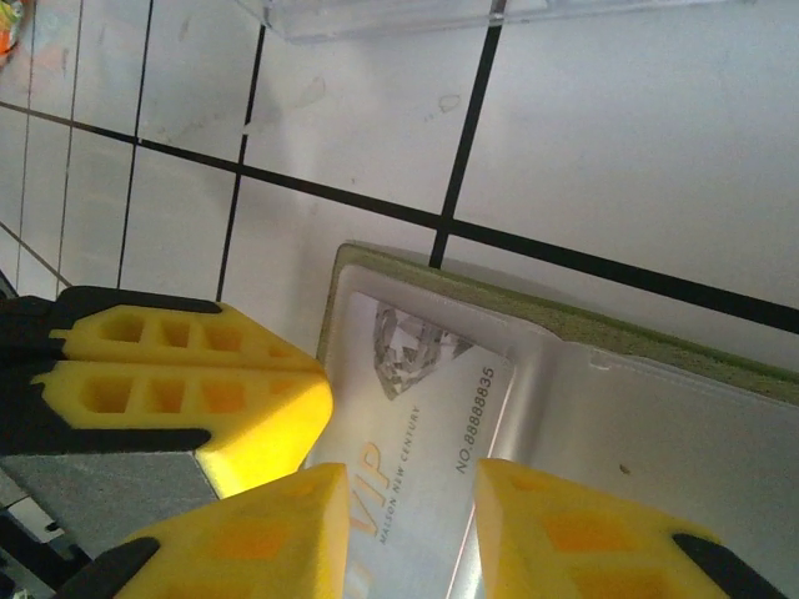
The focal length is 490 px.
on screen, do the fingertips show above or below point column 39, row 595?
In the shot, the fingertips are above point column 39, row 595.
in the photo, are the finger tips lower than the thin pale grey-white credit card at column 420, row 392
Yes.
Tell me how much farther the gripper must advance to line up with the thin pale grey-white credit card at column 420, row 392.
3.0 cm more.
